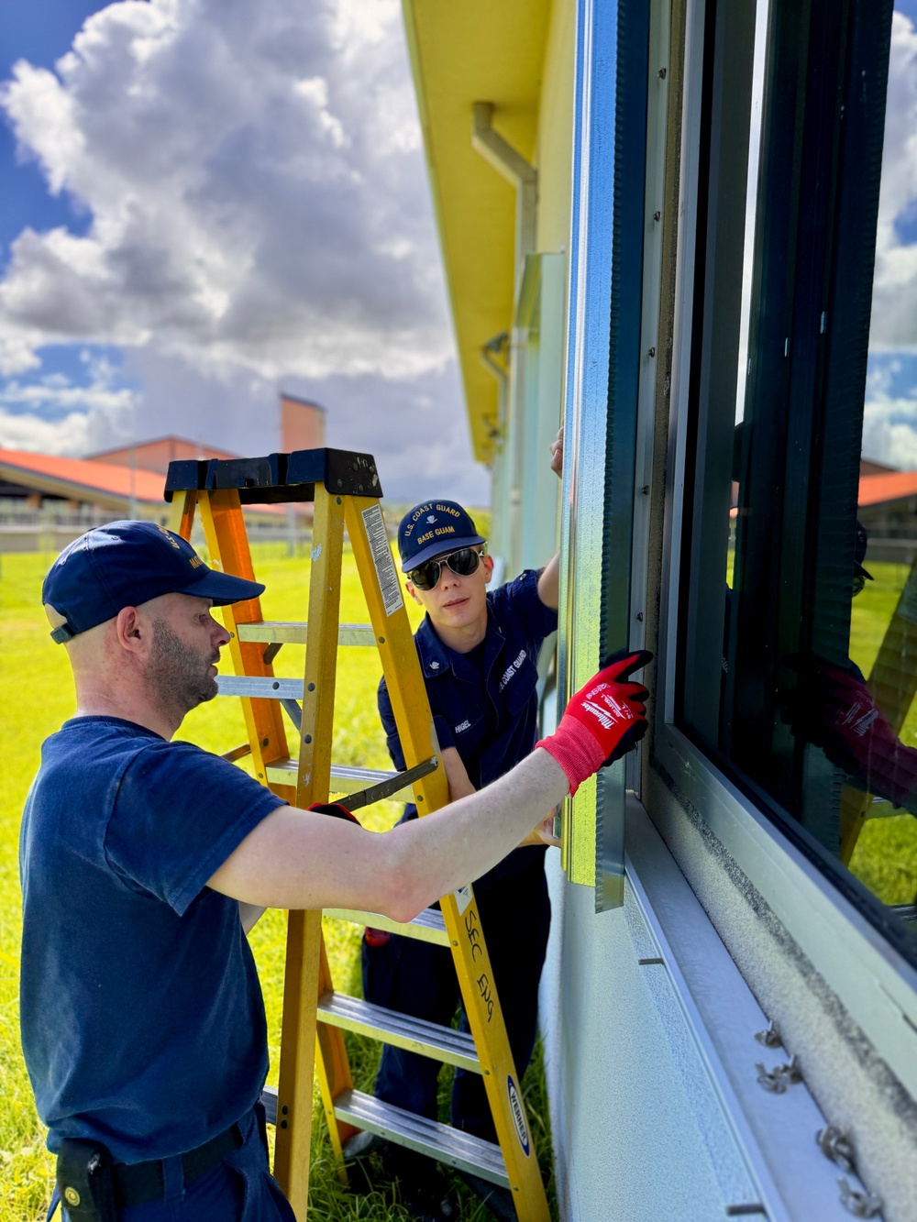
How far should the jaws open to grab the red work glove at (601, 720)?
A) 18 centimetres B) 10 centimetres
B
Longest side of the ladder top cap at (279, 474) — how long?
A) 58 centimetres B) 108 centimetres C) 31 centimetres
C
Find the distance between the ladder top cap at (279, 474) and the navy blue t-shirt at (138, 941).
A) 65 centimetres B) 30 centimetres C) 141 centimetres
A
